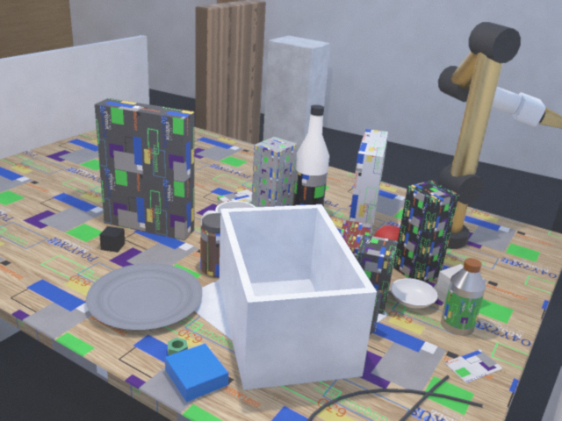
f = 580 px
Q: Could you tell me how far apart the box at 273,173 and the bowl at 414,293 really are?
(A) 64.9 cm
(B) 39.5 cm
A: B
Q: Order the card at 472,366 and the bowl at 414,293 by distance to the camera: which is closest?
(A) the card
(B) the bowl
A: A
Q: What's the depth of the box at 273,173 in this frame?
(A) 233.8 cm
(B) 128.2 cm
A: B
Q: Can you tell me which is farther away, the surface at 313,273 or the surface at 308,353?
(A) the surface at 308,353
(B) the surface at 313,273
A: B
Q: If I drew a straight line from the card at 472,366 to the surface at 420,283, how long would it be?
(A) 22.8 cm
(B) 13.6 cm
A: A
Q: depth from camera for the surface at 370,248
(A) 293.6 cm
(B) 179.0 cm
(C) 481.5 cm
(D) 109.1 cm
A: D
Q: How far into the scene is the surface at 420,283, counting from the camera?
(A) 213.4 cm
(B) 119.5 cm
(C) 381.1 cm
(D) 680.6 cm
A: B
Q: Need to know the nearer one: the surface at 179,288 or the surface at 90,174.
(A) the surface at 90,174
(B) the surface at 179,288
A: B
